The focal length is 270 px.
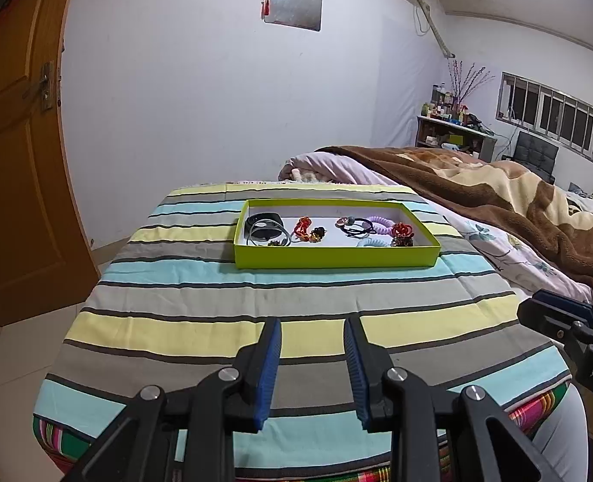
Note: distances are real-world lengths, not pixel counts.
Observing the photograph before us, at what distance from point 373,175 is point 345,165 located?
0.102 metres

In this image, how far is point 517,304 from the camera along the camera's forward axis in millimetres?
266

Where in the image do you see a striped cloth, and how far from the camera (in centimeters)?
[272, 304], 27.8 centimeters

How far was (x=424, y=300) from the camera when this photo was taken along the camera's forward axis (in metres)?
0.286

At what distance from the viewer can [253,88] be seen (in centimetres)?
128.5

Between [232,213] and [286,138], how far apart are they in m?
1.241

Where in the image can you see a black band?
(264,221)

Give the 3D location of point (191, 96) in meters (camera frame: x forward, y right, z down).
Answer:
(1.126, -0.538, -0.737)

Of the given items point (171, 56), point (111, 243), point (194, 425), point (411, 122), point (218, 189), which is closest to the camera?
point (194, 425)

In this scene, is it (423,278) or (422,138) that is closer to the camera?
(423,278)

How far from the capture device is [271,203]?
0.445m

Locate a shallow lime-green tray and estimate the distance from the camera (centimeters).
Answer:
(337, 257), 32.5 centimeters

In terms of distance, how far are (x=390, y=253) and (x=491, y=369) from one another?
19.3 cm

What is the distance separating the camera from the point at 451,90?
211.5 centimetres

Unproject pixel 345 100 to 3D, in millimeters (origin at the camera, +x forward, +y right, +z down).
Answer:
(1660, 334, -999)

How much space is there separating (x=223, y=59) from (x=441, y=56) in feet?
7.718

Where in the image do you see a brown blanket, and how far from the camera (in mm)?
[530, 218], 632 mm

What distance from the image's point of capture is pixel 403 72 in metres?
1.823

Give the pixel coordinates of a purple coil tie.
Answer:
[380,223]

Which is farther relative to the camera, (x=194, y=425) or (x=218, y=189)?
(x=218, y=189)

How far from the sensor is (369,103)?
5.883 feet

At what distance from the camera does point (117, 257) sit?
0.333 meters
